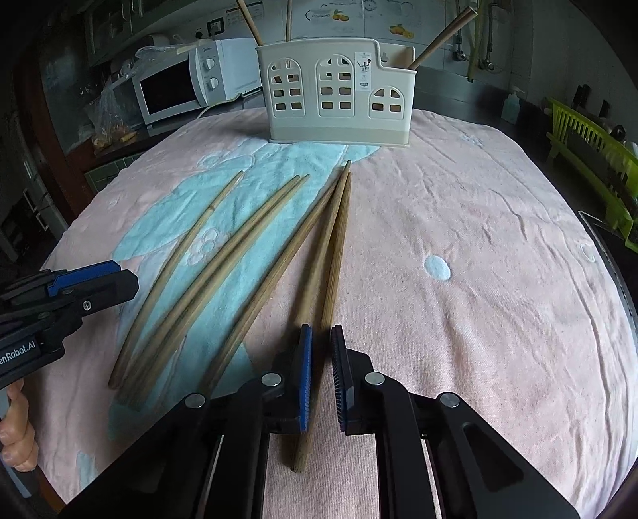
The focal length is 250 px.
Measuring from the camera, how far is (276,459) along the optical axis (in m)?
0.089

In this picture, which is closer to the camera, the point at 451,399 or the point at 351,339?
the point at 451,399

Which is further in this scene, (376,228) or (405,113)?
(405,113)

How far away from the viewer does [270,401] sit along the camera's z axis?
72 millimetres

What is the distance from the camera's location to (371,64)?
0.658ft

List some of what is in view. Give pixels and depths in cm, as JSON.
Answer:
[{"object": "small white label", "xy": [364, 70], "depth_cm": 20.8}, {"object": "cream plastic utensil holder", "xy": [339, 90], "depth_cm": 23.3}, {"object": "white microwave", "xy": [187, 86], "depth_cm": 57.3}]

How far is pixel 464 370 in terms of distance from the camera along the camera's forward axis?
0.355 feet

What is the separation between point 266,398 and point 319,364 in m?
0.052

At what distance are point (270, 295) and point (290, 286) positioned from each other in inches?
0.53

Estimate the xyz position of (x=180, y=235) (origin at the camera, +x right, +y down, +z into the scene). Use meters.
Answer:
(-0.123, -0.032, 0.193)

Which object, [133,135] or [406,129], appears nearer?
[406,129]

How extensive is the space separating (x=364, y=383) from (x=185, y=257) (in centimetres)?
16.5

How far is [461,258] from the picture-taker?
15.6 centimetres

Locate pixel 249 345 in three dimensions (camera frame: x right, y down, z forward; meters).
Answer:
(-0.038, 0.041, 0.128)

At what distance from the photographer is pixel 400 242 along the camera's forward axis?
0.169 metres

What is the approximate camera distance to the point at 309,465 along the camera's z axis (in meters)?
0.087

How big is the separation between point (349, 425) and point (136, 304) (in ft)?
0.562

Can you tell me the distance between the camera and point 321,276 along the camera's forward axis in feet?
0.507
